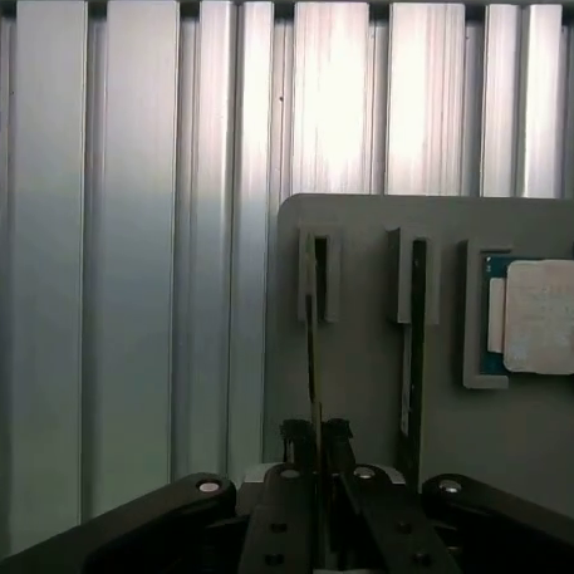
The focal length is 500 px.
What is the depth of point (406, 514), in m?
0.09
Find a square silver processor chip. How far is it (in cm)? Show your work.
Pixel: (555, 318)
Edges: (557, 375), (562, 260)
Apparent size = √((562 − 557)² + (375 − 260)²) = 115 px
True size ≈ 4.3 cm
Depth = focal length × true size / apparent size = 500 × 4.3 / 115 = 18.7 cm
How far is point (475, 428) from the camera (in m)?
0.20
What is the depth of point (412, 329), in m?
0.19
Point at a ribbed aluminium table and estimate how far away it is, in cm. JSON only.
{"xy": [70, 285], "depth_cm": 21.1}
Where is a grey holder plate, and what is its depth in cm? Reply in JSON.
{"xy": [523, 460], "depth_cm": 20.0}
